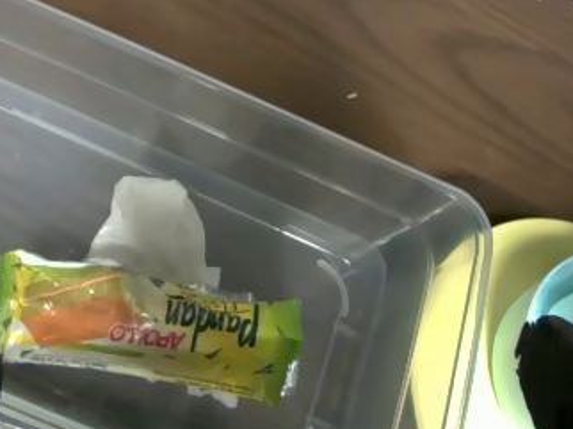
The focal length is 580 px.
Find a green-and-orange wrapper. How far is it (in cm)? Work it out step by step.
Position in the image: (82, 314)
Edge pixels: (137, 375), (152, 280)
Span in pixels = √((152 − 137)² + (375 − 280)²) = 96 px
Physical span ≈ 3.9 cm
Distance from the camera = focal length × physical span / span in pixels = 580 × 3.9 / 96 = 23.6 cm
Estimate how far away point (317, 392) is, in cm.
28.0
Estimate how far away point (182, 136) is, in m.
0.276
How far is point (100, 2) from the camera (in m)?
0.353
